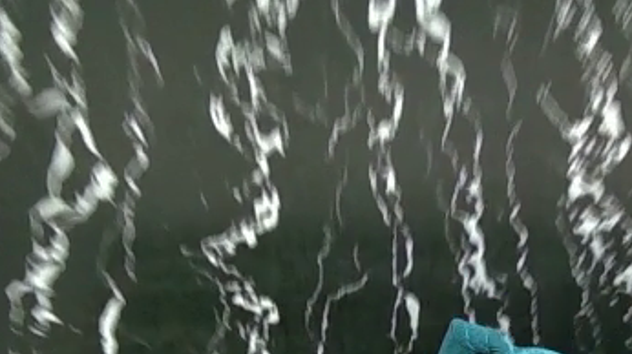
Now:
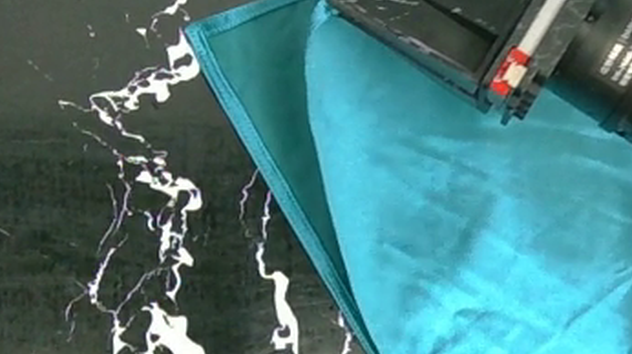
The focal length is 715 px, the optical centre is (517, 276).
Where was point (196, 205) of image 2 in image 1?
[274, 318]
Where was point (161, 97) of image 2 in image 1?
[251, 244]
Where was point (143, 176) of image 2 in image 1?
[237, 299]
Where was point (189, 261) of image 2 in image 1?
out of view
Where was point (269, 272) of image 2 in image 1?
out of view
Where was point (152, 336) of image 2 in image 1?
out of view
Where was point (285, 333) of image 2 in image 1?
out of view
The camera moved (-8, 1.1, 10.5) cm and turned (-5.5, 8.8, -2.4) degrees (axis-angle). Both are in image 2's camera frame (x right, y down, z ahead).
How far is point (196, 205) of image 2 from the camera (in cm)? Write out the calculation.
Same point in image 1: (274, 318)
Lens distortion: small
Without the rotation = (274, 318) rotated by (5.5, -8.8, 2.4) degrees = (144, 236)
Shift in x = 144 - 196 = -52 px
Pixels from centre = 144 - 517 = -373 px
Depth = (focal length * move right - pixels from centre * move ahead) / shift = (715 * (-8) - (-373) * 10.5) / (-52) = (-5720 - (-3916.5)) / (-52) = -1803.5 / (-52) = 34.7 cm
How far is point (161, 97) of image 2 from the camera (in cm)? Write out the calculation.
Same point in image 1: (251, 244)
Lens distortion: small
Without the rotation = (251, 244) rotated by (5.5, -8.8, 2.4) degrees = (117, 155)
Shift in y = 155 - 97 = 58 px
Pixels from centre = 155 - 276 = -121 px
Depth = (focal length * move down - pixels from centre * move ahead) / shift = (715 * 1.1 - (-121) * 10.5) / 58 = (786.5 - (-1270.5)) / 58 = 2057 / 58 = 35.5 cm
